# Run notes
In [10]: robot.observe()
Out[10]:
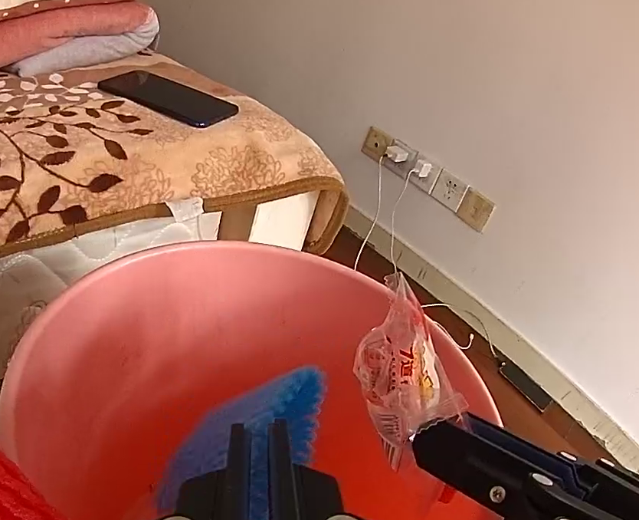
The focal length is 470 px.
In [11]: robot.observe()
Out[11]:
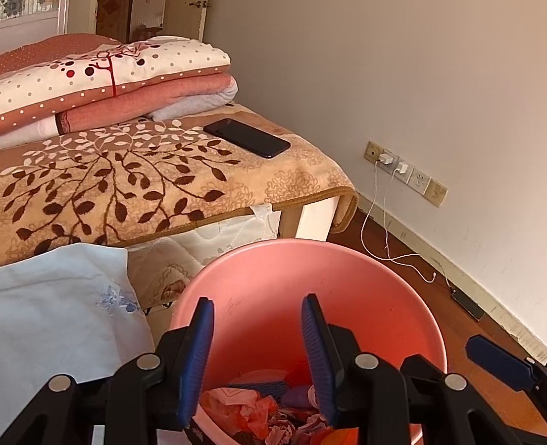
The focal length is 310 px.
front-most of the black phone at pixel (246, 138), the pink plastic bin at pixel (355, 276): the pink plastic bin
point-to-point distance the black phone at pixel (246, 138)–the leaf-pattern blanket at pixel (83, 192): 0.291m
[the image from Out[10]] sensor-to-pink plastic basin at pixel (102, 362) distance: 0.222m
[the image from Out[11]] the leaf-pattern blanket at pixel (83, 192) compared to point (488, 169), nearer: the leaf-pattern blanket at pixel (83, 192)
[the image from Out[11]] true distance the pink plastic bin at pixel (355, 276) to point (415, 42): 1.148m
